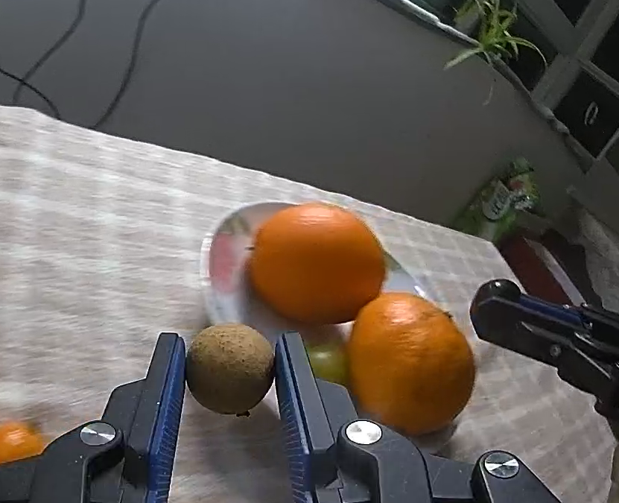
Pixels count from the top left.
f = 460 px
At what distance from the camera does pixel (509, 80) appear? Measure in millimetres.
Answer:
801 millimetres.
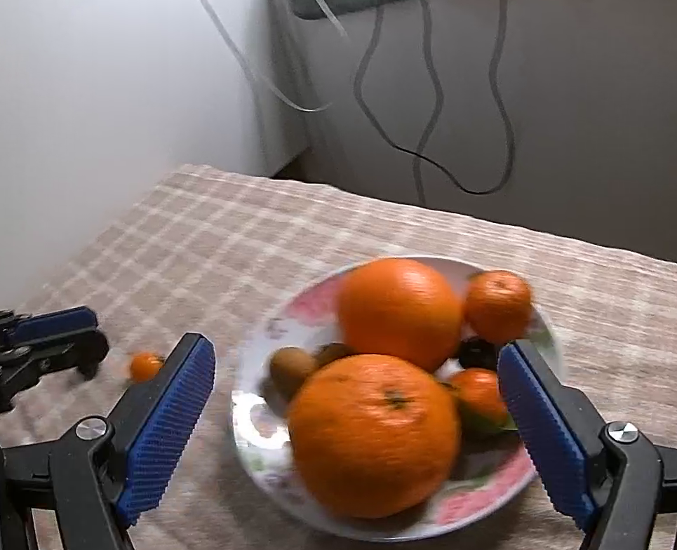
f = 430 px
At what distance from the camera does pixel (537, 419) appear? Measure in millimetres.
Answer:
90 millimetres.
